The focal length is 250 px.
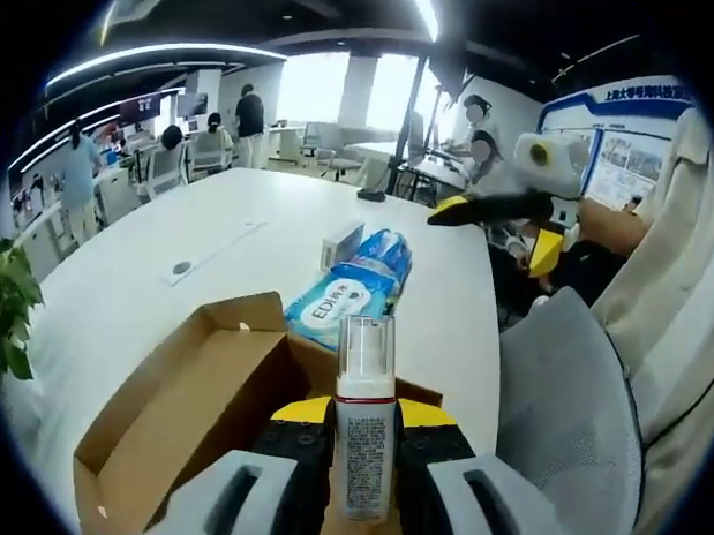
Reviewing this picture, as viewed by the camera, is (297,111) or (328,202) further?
(297,111)

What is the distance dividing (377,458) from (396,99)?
184.70 inches

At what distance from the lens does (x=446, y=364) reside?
307 millimetres

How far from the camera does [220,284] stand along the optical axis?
0.379 meters

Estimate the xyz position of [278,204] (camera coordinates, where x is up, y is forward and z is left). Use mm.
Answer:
(189, 679, 232)

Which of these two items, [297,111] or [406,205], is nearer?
[406,205]

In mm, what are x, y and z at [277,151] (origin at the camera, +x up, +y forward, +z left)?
(2296, 4214, 1561)

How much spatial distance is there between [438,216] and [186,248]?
516 millimetres

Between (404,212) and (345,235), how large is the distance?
37.5cm

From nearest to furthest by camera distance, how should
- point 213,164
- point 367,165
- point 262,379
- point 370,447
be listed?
point 370,447 < point 262,379 < point 367,165 < point 213,164

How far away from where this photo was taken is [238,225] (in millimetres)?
554

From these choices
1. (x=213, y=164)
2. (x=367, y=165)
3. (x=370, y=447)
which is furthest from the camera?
(x=213, y=164)

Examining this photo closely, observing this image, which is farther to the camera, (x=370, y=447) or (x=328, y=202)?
(x=328, y=202)

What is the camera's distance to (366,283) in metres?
0.361

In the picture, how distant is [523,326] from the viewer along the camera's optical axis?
1.100 feet

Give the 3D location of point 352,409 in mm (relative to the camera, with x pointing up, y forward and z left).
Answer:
(-64, 96, 3)

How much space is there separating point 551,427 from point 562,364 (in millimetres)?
94

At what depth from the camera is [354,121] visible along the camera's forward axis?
12.944 ft

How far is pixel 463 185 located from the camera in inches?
37.04

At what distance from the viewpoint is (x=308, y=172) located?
3693 mm

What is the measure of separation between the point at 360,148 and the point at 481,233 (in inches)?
68.79

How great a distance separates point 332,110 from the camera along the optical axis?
393.7cm

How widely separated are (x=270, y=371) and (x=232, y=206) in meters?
0.604
